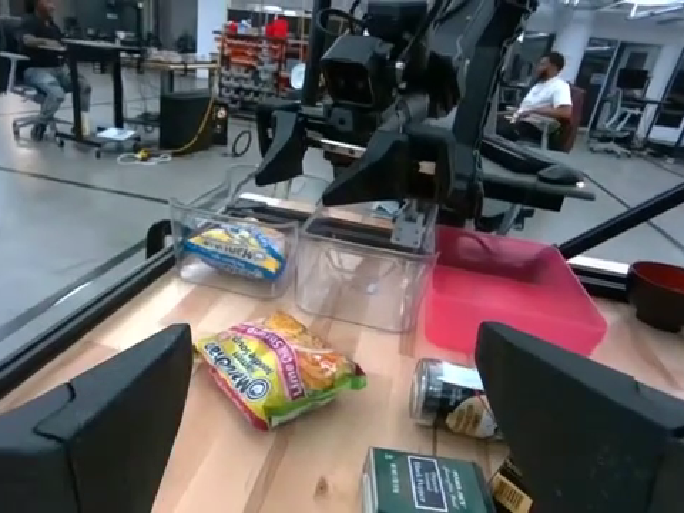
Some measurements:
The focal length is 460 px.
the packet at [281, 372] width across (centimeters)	10.6
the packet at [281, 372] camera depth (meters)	0.398
